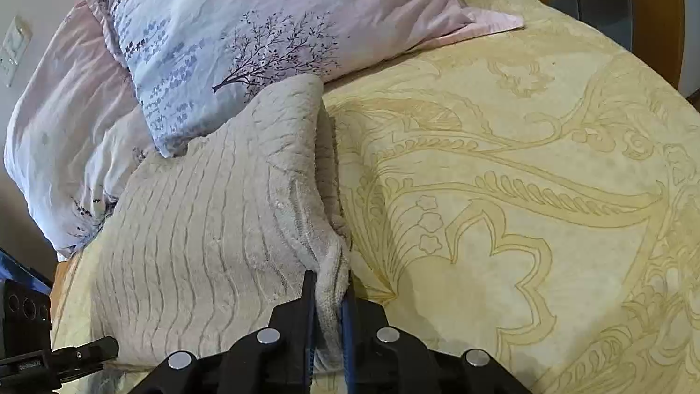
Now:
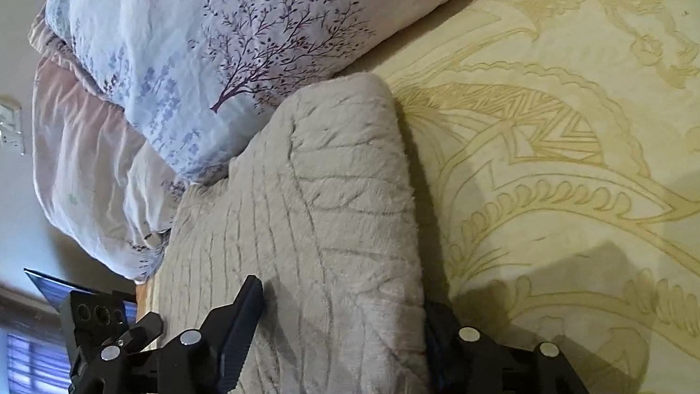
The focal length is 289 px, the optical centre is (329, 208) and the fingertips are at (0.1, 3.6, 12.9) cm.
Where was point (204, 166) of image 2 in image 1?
[184, 136]
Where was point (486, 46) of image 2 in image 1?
[406, 81]
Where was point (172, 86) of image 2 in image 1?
[192, 61]
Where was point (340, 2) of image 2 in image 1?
[326, 40]
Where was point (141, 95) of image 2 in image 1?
[162, 61]
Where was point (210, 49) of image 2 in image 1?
[233, 44]
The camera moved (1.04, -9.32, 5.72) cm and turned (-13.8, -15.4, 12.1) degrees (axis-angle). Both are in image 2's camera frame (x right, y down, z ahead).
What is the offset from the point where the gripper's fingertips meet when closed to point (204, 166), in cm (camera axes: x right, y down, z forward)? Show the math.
Match in image 1: (184, 136)
Lens distortion: large, but it mostly cancels out here
Corrected for the turn = (184, 136) rotated by (13.8, 15.4, -12.1) degrees = (246, 92)
Shift in y = 92 - 166 = -74 px
Pixels from centre = 92 - 208 = -116 px
Depth = (focal length · move down - pixels from centre · move ahead) / shift = (289 · (-9.32) - (-116) · 5.72) / (-74) = (-2693.48 - (-663.52)) / (-74) = -2029.96 / (-74) = 27.4 cm
Right of the camera ≈ -12.7 cm
Down from the camera ≈ -4.2 cm
Offset = (right, down, depth) - fingertips = (-12.7, -4.2, 27.4) - (0.1, 3.6, 12.9) = (-12.8, -7.8, 14.5) cm
Between the fingers? no
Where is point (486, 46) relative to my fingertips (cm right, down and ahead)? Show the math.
Match in image 1: (406, 81)
Lens distortion: too large to triangulate
Estimated depth ≈ 11.5 cm
Right of the camera ≈ 8.1 cm
Down from the camera ≈ -8.3 cm
Offset = (right, down, depth) - fingertips = (8.1, -8.3, 11.5) - (0.1, 3.6, 12.9) = (8.0, -11.9, -1.4) cm
Between the fingers? no
